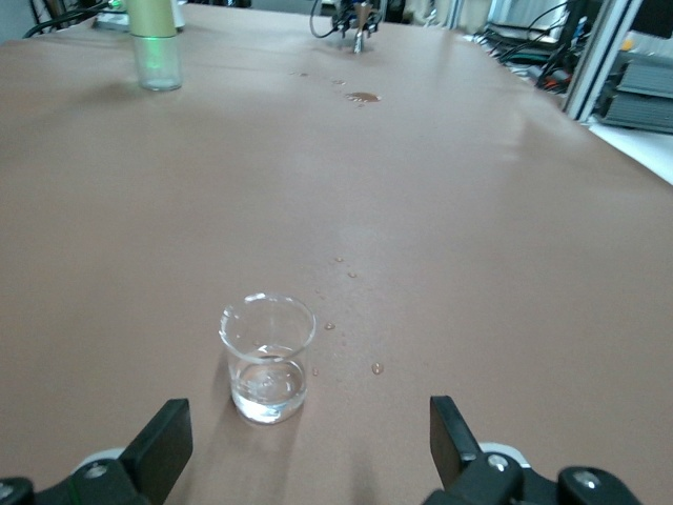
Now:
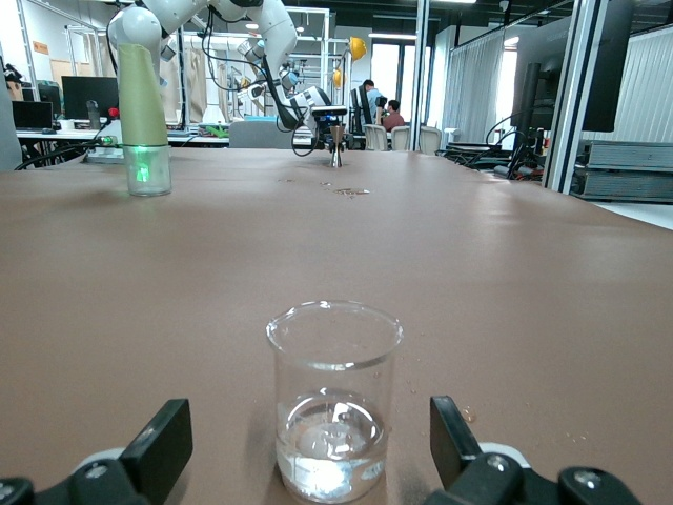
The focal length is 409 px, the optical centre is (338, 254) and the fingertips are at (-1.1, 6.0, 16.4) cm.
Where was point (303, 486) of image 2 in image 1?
[246, 413]
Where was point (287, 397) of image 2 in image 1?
[235, 364]
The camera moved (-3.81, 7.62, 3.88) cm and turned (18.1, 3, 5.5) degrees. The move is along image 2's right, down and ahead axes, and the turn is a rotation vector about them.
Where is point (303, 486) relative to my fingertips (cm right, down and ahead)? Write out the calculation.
In image 1: (246, 413)
Lens distortion: small
With the camera's turn undone = (246, 413) rotated by (-18.1, -3, -5.5) degrees = (227, 605)
Disparity in y = 605 - 486 = 119 px
Pixels from centre = 605 - 254 = 351 px
Depth = (focal length * move down - pixels from centre * move ahead) / disparity = (409 * 7.62 - 351 * 3.88) / 119 = (3116.58 - 1361.88) / 119 = 1754.7 / 119 = 14.7 cm
Right of the camera = (x - centre x) * depth / focal length = (303 - 338) * 14.7 / 409 = -1.3 cm
Down from the camera = (y - centre y) * depth / focal length = (486 - 254) * 14.7 / 409 = 8.3 cm
Offset = (right, down, depth) - fingertips = (-1.3, 8.3, 14.7) - (-1.1, 6.0, 16.4) = (-0.2, 2.3, -1.7) cm
Is that point where the fingertips would close? no
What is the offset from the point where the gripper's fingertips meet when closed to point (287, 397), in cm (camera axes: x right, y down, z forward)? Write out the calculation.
In image 1: (235, 364)
Lens distortion: small
With the camera's turn undone = (235, 364) rotated by (-18.1, -3, -5.5) degrees = (213, 537)
Disparity in y = 537 - 397 = 140 px
Pixels from centre = 537 - 254 = 283 px
Depth = (focal length * move down - pixels from centre * move ahead) / disparity = (409 * 7.62 - 283 * 3.88) / 140 = (3116.58 - 1098.04) / 140 = 2018.54 / 140 = 14.4 cm
Right of the camera = (x - centre x) * depth / focal length = (287 - 338) * 14.4 / 409 = -1.8 cm
Down from the camera = (y - centre y) * depth / focal length = (397 - 254) * 14.4 / 409 = 5.0 cm
Offset = (right, down, depth) - fingertips = (-1.8, 5.0, 14.4) - (-1.1, 6.0, 16.4) = (-0.7, -1.0, -2.0) cm
Is that point where the fingertips would close? maybe
